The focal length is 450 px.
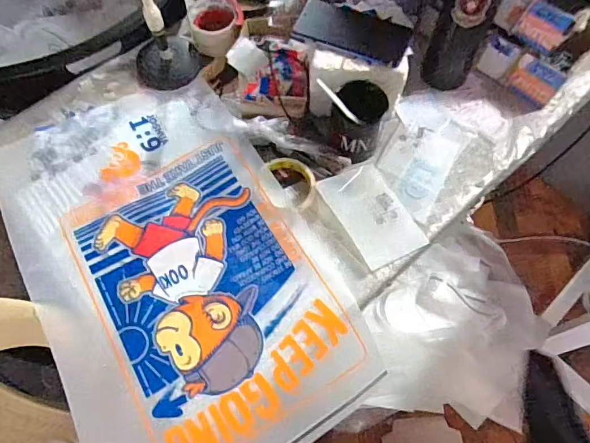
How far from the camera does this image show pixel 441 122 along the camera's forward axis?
0.744 metres

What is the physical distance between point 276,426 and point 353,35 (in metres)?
0.563

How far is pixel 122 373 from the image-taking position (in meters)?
0.562

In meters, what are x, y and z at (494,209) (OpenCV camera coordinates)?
(0.695, -0.040, 1.556)

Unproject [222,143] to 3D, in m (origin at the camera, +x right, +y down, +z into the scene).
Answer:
(-0.114, -0.123, 0.698)

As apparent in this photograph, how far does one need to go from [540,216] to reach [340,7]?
4.005 ft

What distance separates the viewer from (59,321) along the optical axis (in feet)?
1.881

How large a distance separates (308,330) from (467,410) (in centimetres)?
40.0

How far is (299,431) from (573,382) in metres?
0.888

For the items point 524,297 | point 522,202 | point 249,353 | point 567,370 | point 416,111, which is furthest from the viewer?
point 522,202

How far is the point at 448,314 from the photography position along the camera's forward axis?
3.028 ft

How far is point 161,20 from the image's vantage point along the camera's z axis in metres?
0.687

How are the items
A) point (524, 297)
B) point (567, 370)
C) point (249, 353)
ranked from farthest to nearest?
point (567, 370) → point (524, 297) → point (249, 353)

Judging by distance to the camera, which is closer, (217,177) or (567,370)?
(217,177)

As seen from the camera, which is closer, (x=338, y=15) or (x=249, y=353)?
(x=249, y=353)

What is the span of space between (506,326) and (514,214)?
783 mm

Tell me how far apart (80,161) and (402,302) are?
0.650 m

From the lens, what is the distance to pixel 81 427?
535mm

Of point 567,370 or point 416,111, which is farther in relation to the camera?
point 567,370

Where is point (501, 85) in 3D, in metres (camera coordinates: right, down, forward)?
(0.361, -0.237, 0.780)

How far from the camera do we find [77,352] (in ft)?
1.840

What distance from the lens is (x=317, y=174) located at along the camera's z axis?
2.219 feet

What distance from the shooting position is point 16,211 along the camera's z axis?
25.50 inches
